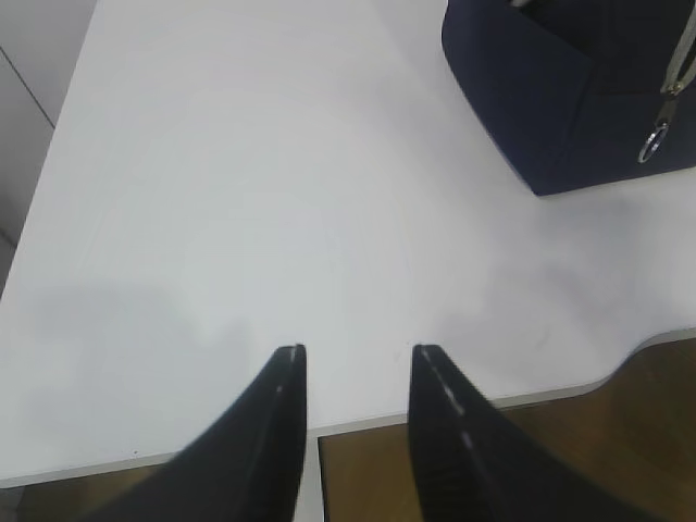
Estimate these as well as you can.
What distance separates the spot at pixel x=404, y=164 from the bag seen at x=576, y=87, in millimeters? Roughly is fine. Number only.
158

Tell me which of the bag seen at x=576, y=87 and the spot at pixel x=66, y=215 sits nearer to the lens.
bag seen at x=576, y=87

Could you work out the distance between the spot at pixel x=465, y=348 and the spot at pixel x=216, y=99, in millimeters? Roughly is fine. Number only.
353

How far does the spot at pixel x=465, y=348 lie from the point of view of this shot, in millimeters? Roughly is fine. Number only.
357

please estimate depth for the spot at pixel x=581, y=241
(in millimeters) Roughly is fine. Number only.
400

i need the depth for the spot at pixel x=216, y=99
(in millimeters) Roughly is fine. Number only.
542

